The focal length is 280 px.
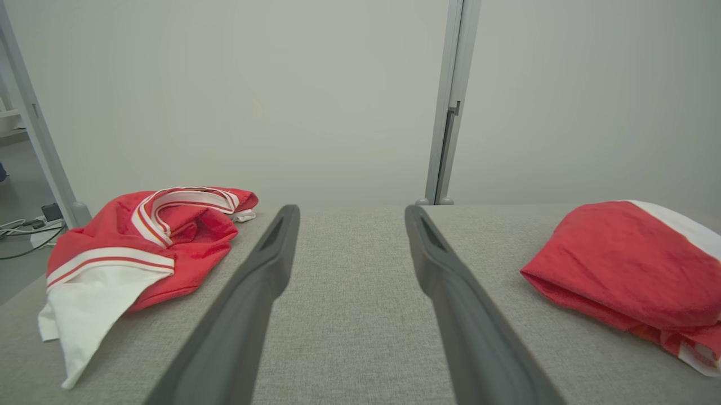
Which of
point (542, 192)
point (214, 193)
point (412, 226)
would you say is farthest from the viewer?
point (542, 192)

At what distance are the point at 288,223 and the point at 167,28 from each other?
2.334 feet

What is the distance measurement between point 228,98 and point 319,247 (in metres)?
0.482

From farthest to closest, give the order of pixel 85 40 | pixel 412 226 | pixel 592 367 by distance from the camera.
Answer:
1. pixel 85 40
2. pixel 592 367
3. pixel 412 226

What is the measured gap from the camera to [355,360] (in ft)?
0.697

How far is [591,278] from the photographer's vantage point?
233mm

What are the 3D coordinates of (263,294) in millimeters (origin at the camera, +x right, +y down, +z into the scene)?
(-26, 26, 73)

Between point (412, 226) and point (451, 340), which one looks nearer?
point (451, 340)

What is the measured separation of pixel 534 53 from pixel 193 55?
2.525 feet

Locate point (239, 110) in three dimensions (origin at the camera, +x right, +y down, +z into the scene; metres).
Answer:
(-0.285, -0.203, 0.642)

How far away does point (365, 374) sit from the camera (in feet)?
0.666

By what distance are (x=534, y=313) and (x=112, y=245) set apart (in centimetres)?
39.4

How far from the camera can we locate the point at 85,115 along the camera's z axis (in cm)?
62.2

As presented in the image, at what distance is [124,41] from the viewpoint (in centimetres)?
56.6

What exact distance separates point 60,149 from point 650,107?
59.84 inches

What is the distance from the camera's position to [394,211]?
447 mm

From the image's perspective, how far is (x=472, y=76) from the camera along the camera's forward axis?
0.639 metres

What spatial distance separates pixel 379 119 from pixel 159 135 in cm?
53.7

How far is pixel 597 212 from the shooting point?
28.3cm

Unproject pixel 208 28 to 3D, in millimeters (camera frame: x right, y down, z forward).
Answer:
(-322, -358, 569)

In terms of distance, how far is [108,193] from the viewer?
707 mm

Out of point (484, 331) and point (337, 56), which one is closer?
point (484, 331)
